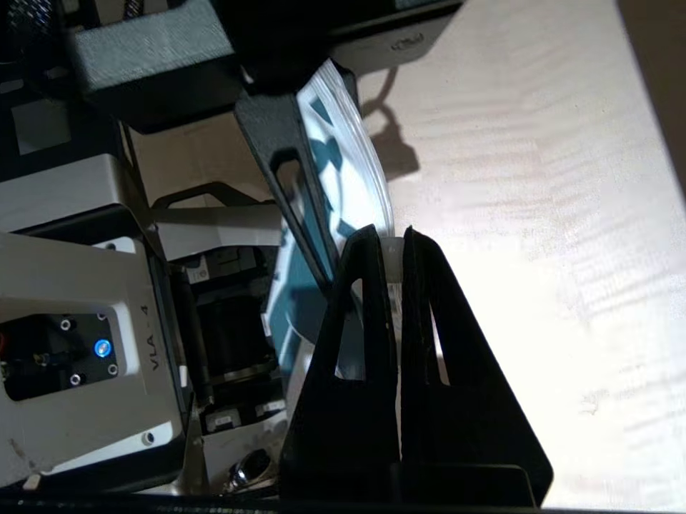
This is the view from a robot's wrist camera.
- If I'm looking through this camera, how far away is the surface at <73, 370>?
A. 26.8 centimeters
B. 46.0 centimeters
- B.
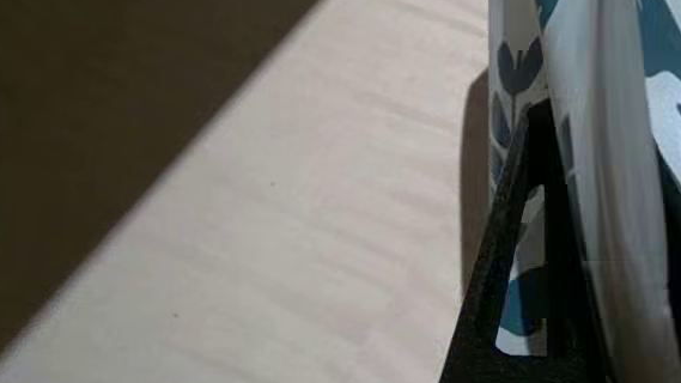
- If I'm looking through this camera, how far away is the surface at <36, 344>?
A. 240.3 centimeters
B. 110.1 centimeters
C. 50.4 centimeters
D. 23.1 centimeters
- D.
